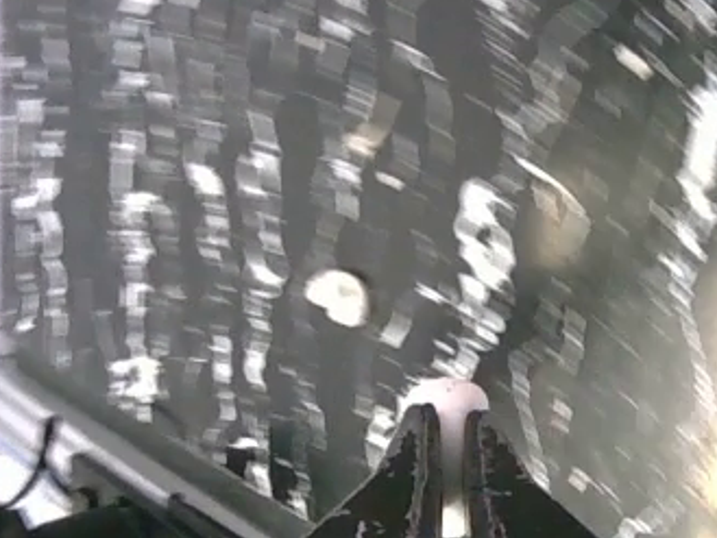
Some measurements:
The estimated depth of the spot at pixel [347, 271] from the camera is 43.5 cm.
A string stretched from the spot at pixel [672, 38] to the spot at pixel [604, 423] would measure 14.8 cm.
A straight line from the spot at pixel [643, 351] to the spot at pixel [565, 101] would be 10.3 cm long.
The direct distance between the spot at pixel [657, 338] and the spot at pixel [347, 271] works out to 17.4 cm.
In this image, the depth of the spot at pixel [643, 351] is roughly 31.3 cm.
